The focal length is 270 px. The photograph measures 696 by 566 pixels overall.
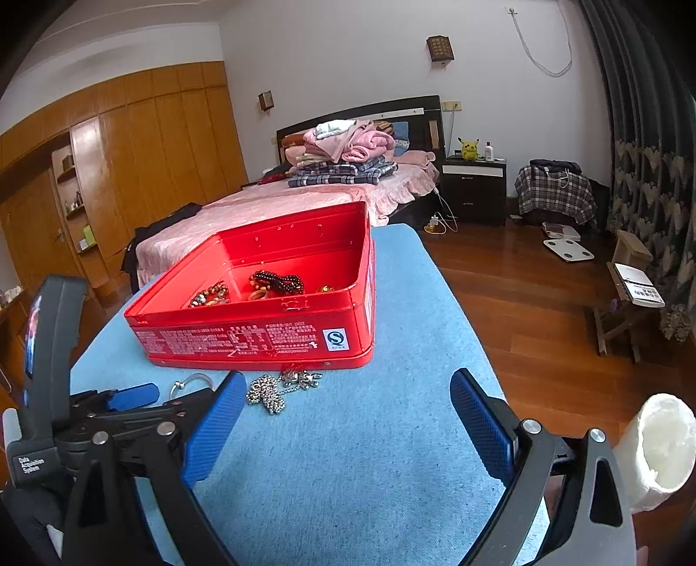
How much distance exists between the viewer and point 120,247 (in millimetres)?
2158

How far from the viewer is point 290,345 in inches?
7.34

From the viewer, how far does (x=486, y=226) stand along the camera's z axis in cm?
172.9

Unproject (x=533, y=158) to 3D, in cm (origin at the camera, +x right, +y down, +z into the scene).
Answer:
(147.8, -110.3, 153.2)

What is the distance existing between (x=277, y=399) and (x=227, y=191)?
3772mm

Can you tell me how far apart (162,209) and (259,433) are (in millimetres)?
3391

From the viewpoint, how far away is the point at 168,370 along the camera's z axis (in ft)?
0.729

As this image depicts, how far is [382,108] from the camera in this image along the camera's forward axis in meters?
1.968

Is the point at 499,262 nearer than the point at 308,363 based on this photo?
No

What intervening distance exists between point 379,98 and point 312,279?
244.5 centimetres

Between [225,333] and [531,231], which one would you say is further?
[531,231]

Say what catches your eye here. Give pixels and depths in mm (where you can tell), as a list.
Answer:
- blue table (392, 457): 130 mm
- tin (261, 335): 184 mm
- white roll (666, 449)
- pink bed (305, 205)
- necklace (279, 388)

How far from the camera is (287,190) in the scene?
144.7cm

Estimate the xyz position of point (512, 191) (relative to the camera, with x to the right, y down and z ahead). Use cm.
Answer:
(136.6, -87.4, 179.3)

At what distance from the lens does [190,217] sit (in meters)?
1.612

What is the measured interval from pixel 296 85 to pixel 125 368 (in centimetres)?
317.6

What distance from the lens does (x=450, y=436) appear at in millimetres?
132

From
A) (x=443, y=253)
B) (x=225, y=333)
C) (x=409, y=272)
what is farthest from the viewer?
(x=443, y=253)
